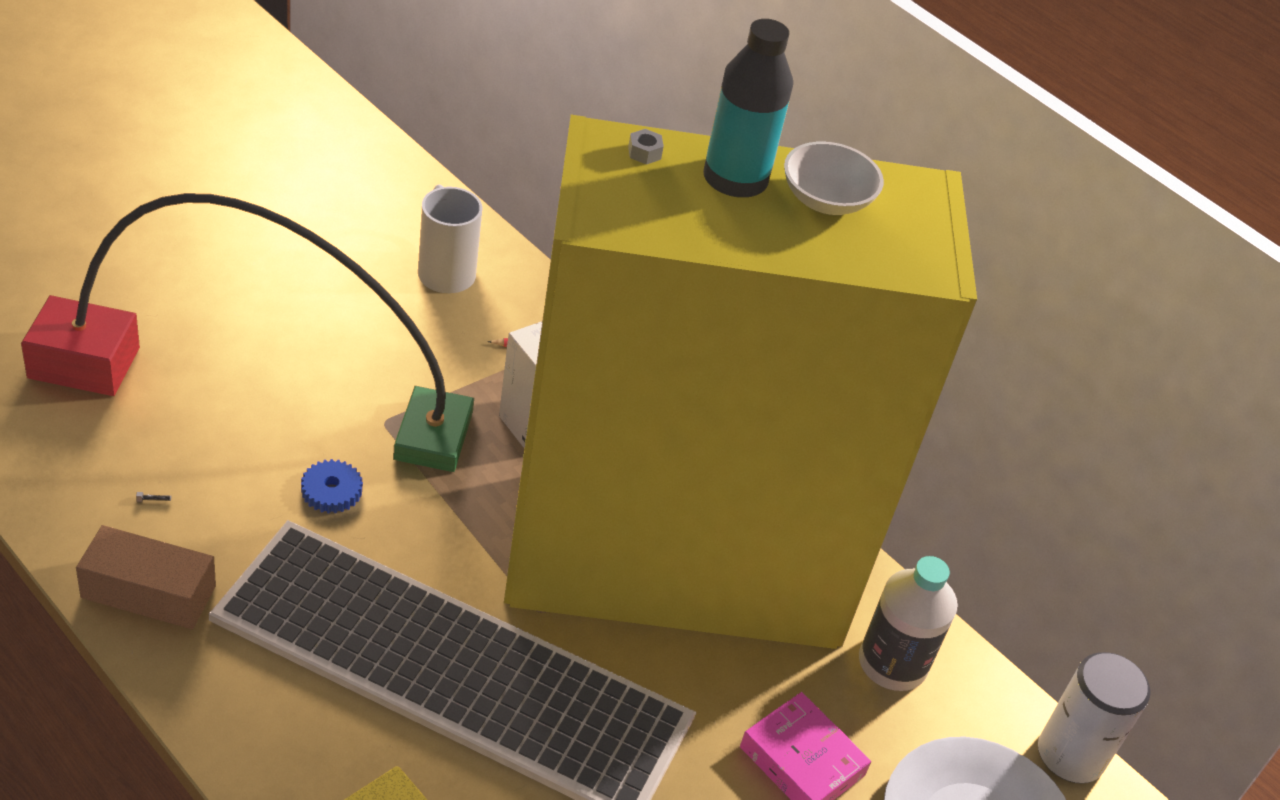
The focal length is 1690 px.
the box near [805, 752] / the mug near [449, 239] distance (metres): 0.69
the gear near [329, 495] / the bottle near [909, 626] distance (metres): 0.57
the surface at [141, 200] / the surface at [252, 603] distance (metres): 0.60
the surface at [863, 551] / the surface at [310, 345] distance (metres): 0.65
